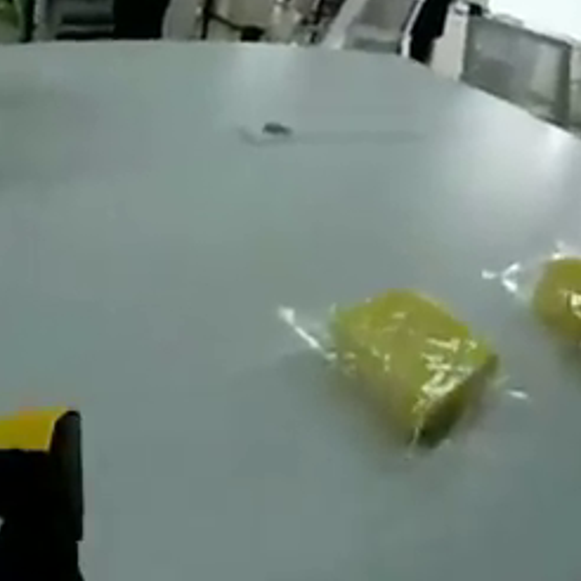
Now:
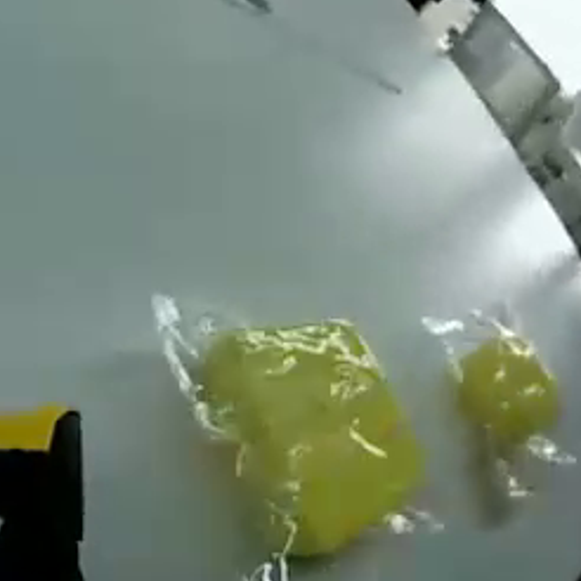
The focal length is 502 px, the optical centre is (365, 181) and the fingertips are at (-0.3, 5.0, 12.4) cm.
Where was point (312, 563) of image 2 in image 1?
[435, 437]
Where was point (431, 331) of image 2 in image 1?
[501, 282]
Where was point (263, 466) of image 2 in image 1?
[381, 383]
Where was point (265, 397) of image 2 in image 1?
[368, 341]
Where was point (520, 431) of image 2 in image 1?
out of view
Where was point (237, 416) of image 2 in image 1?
[356, 358]
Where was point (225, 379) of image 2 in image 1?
[341, 340]
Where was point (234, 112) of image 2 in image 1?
[301, 207]
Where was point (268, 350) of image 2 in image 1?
[360, 314]
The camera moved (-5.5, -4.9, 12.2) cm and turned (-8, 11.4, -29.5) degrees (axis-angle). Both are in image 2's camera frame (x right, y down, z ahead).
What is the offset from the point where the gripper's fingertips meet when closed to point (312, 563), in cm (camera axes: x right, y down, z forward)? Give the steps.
Match in image 1: (435, 437)
Lens distortion: too large to triangulate
Estimated depth ≈ 16.1 cm
Right of the camera ≈ -2.2 cm
Down from the camera ≈ 15.7 cm
Offset = (right, down, depth) - fingertips = (-2.2, 15.7, 16.1) - (-0.3, 5.0, 12.4) = (-1.9, 10.7, 3.7) cm
Between the fingers? no
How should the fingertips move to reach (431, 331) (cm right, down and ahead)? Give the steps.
Match in image 1: (501, 282)
Lens distortion: small
Without the rotation = (501, 282) rotated by (8, -11.4, 29.5) degrees = (354, 238)
Disparity in y = 238 - 331 = -93 px
Pixels from centre = 238 - 181 = 57 px
Depth = (focal length · move down - pixels from centre · move ahead) / disparity = (502 · (-4.9) - 57 · 12.2) / (-93) = (-2459.8 - 695.4) / (-93) = -3155.2 / (-93) = 33.9 cm
Right of the camera ≈ 4.6 cm
Down from the camera ≈ 10.6 cm
Offset = (right, down, depth) - fingertips = (4.6, 10.6, 33.9) - (-0.3, 5.0, 12.4) = (4.9, 5.6, 21.5) cm
Between the fingers? no
